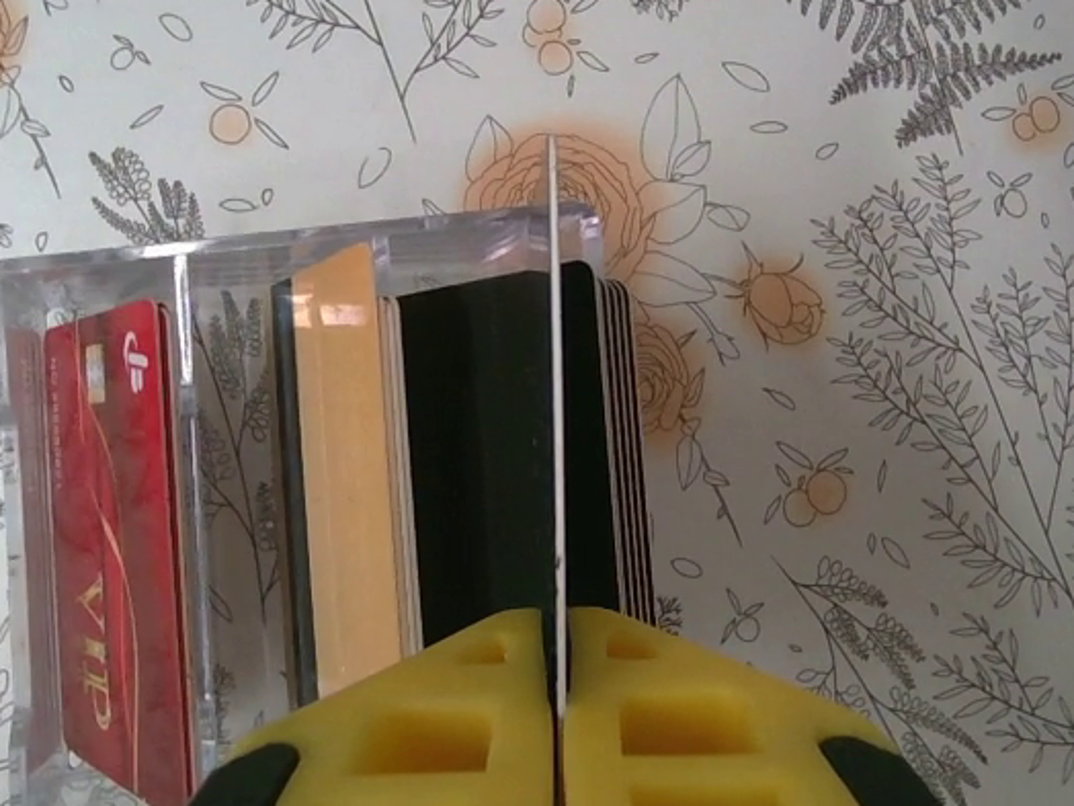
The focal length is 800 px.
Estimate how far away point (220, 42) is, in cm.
18.2
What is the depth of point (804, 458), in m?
0.188
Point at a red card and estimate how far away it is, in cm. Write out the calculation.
Location: (109, 361)
Edge pixels: (103, 314), (130, 787)
Size in the image = sqrt((130 - 103)**2 + (787 - 314)**2) = 474 px
True size ~ 8.2 cm
Distance = focal length * true size / size in the image = 800 * 8.2 / 474 = 13.8 cm
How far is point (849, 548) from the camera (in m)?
0.187
